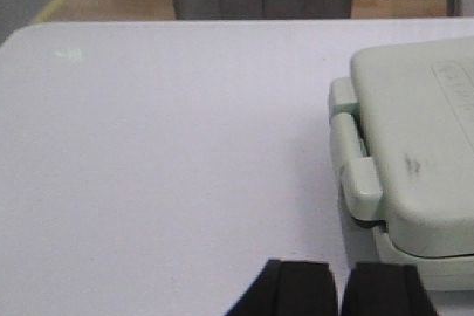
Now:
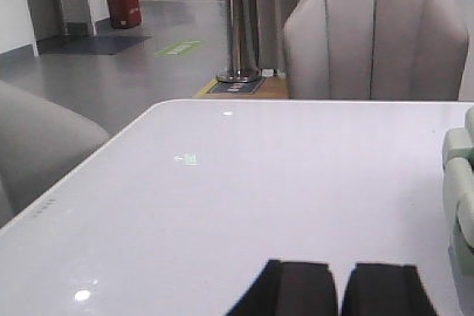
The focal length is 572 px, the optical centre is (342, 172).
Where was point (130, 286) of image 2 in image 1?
[13, 270]
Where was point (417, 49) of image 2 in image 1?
out of view
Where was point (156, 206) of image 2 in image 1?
[31, 169]
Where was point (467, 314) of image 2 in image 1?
hidden
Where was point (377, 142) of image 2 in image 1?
[267, 73]
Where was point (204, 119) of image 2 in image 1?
[76, 51]
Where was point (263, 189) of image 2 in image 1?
[149, 139]
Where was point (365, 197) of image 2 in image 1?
[257, 143]
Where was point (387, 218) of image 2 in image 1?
[279, 167]
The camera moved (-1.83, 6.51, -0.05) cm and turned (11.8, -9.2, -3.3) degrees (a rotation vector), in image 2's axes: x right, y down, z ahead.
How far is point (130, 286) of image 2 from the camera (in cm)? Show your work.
Match in image 1: (13, 270)
Lens distortion: small
With the camera's turn undone = (13, 270) rotated by (-11.8, 9.2, 3.3) degrees = (104, 368)
Disparity in y = 368 - 286 = 82 px
Pixels from centre = 368 - 172 = 196 px
Depth = (focal length * move down - pixels from centre * move ahead) / disparity = (572 * 6.51 - 196 * (-0.05)) / 82 = (3723.72 - (-9.8)) / 82 = 3733.52 / 82 = 45.5 cm
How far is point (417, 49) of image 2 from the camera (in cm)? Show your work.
Match in image 1: out of view, so can't triangulate
Depth: about 155.7 cm
